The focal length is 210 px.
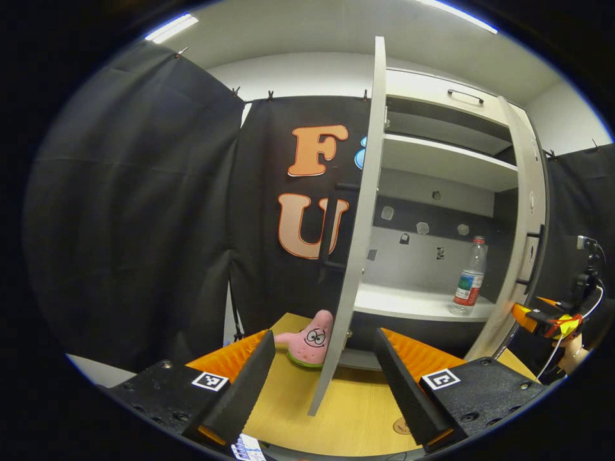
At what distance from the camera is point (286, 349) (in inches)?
24.67

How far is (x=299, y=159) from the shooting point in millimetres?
940

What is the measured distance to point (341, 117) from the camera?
2.969 ft

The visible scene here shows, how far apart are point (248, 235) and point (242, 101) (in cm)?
95.2

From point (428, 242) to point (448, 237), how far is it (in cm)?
8.0

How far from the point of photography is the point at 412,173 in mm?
641

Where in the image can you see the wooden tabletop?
[357, 415]

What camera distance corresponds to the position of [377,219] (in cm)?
67.6

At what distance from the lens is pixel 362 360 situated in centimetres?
43.1

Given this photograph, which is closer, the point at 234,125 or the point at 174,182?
the point at 174,182

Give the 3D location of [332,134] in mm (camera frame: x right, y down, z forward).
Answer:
(113, -541, 905)

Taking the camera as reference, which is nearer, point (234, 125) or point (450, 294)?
point (450, 294)

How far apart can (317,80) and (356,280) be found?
138.5 cm

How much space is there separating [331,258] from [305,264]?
0.126 metres

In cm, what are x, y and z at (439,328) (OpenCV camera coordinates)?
(45.8, 39.3, 53.3)

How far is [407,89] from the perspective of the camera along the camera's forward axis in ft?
1.245

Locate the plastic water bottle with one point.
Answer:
(469,276)

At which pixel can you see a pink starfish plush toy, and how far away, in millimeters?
[311, 342], 529 millimeters

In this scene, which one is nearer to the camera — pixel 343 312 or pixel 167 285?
pixel 343 312

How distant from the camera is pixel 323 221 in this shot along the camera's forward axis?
35.57 inches
